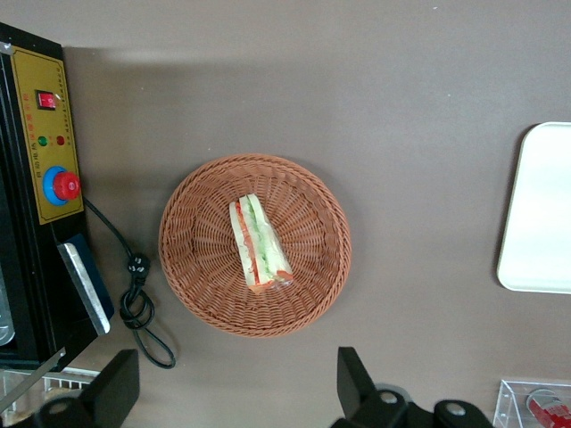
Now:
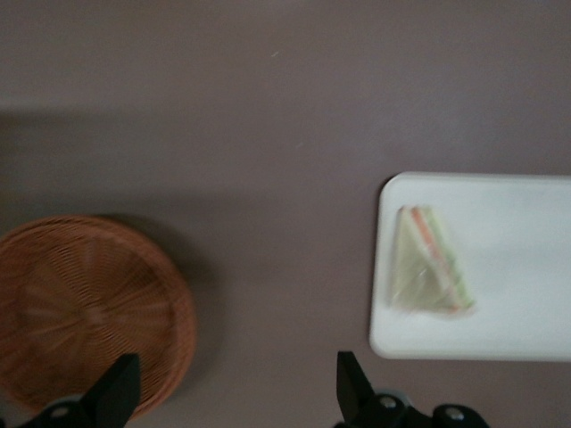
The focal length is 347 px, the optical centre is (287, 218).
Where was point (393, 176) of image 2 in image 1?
[535, 125]
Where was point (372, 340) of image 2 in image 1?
[498, 271]
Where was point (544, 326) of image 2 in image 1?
out of view
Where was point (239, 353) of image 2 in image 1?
[376, 282]
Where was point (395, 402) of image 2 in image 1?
on the gripper
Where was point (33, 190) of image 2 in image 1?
[208, 134]
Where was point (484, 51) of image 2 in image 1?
out of view
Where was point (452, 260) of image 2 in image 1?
out of view
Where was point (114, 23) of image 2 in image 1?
out of view
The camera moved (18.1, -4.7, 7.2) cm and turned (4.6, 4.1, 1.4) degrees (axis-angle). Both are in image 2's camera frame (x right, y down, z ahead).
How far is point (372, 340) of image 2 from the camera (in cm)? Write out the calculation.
Match in image 1: (498, 271)
Lens distortion: small
With the camera's turn undone = (498, 271) rotated by (-4.6, -4.1, -1.4) degrees = (470, 292)
Shift in x = 470 − 372 = 98 px
Pixels from centre = 470 − 287 = 183 px
Depth = (focal length × move right − pixels from centre × move ahead) / shift = (347 × 18.1 − 183 × 7.2) / 98 = (6280.7 − 1317.6) / 98 = 4963.1 / 98 = 50.6 cm
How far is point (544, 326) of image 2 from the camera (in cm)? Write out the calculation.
Match in image 1: out of view, so can't triangulate
Depth by eye ≈ 49.9 cm
